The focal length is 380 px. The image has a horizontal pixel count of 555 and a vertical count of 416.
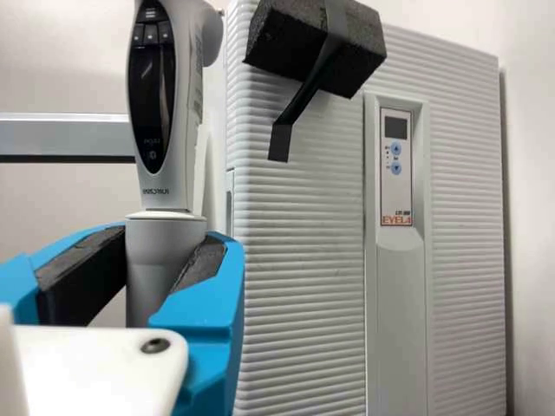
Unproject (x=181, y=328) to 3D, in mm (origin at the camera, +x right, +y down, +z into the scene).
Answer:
(-18, 23, 72)

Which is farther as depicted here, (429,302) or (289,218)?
(429,302)

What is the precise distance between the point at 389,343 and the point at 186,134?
31.4 cm

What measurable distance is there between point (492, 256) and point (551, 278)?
59 mm

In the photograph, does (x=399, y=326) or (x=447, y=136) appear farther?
(x=447, y=136)

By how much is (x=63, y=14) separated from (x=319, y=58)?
1094 millimetres

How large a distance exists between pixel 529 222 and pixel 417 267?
16.1 centimetres

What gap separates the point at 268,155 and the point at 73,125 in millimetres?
202

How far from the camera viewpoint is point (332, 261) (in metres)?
0.347

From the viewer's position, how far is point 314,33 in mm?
281

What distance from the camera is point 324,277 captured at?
1.127ft

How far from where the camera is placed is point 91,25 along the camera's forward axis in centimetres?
108.6

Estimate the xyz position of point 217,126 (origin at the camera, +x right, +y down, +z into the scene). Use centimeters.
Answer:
(-6.1, -8.5, 38.6)

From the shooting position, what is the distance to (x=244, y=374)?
12.45 inches

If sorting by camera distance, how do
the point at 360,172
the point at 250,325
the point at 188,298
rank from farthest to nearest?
the point at 360,172, the point at 250,325, the point at 188,298

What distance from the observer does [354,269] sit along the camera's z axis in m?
0.356

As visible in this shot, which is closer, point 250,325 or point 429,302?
point 250,325

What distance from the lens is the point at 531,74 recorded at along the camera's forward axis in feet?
1.438

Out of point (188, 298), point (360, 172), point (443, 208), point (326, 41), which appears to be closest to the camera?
point (188, 298)

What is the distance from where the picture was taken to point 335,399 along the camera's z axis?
339 mm

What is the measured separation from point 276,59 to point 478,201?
28.8 cm

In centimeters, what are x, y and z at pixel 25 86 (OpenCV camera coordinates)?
(-68.7, -33.6, 104.8)

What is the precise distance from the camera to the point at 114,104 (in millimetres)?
1084
